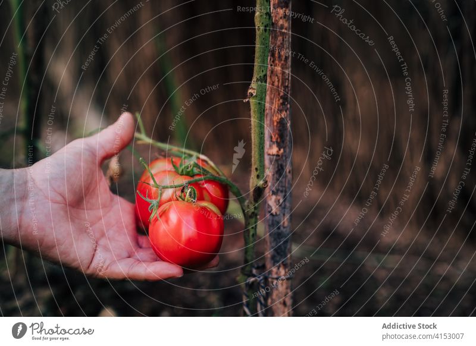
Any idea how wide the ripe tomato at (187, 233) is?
2.6 inches

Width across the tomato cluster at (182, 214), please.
3.2 inches

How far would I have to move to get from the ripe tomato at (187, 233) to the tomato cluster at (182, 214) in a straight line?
0.7 inches

